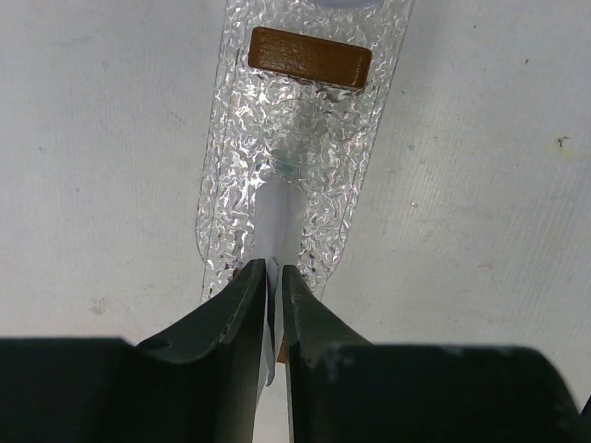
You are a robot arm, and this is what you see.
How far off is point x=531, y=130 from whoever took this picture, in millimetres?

Around 272 mm.

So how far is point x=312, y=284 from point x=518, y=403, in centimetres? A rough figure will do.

Around 29 cm.

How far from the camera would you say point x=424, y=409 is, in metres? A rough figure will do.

Around 0.03 m.

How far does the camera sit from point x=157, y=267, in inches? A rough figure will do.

Around 13 in.

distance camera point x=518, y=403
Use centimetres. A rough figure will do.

Around 3 cm.

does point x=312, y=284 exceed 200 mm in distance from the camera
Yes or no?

Yes.

